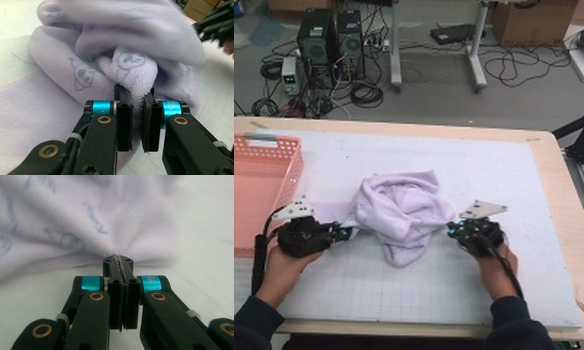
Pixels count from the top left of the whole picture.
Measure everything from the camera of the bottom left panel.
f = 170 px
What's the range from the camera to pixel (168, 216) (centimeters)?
The depth is 17.5 centimeters.
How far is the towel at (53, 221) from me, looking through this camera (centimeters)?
Around 13.4 centimeters.
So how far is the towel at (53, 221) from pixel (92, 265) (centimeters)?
Looks like 4.9 centimeters.
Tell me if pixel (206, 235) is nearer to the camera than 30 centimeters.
Yes.
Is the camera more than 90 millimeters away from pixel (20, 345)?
No.
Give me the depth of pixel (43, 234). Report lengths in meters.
Maybe 0.133 meters.
